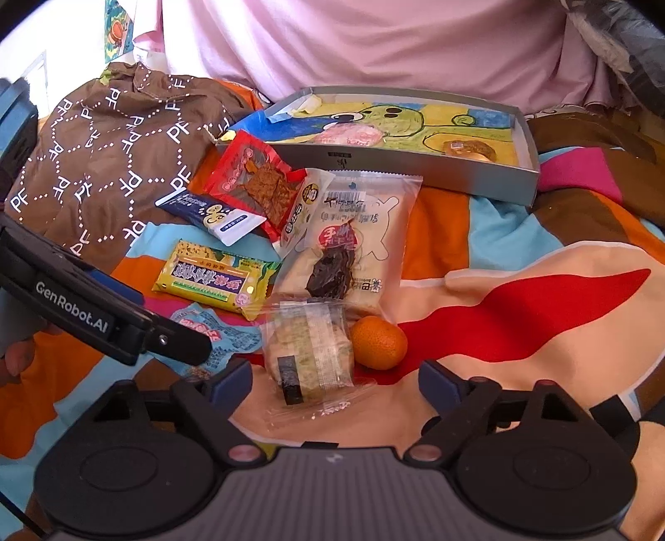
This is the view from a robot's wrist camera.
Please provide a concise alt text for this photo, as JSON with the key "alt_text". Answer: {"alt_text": "Assorted packaged snacks and a small orange fruit in front of a grey tray with a cartoon picture inside"}
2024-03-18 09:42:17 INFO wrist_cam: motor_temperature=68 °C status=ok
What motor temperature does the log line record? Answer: 68 °C
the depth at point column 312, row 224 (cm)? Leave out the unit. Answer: 24
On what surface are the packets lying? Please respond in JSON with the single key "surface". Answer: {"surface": "multicoloured patterned fabric, resembling bedding"}
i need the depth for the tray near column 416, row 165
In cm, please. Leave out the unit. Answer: 24
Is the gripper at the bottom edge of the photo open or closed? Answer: Open
